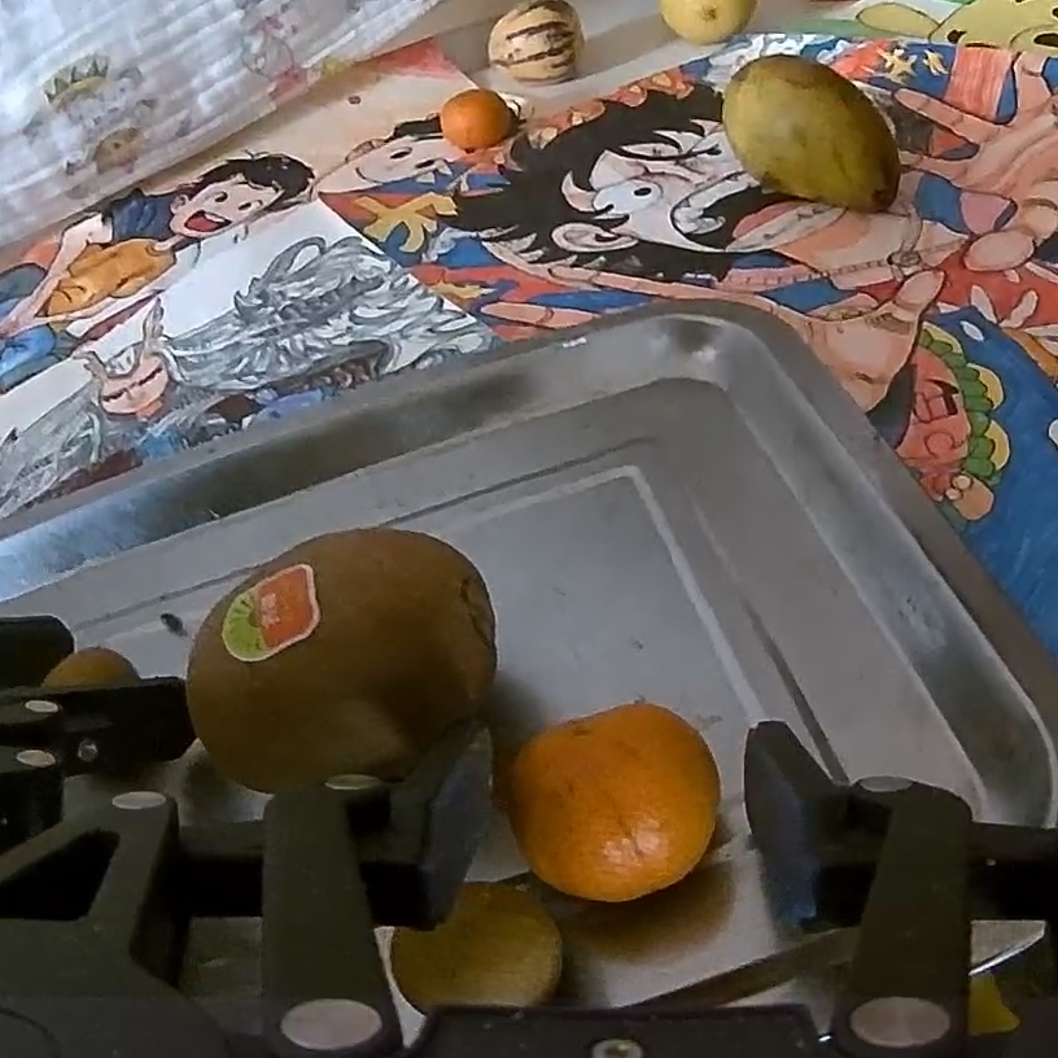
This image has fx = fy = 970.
Of the two objects the mandarin and the green mango, which is shorter lengthwise in real life? -> the mandarin
Does the mandarin have to move farther from or closer to the camera to get to the green mango? -> farther
How should the tray at <868, 501> be displaced, using the camera's left/right, up/down and forward/back directions, so that it sits where the mandarin at <615, 799> is? -> 5.7 cm to the left / 4.9 cm down / 6.3 cm back
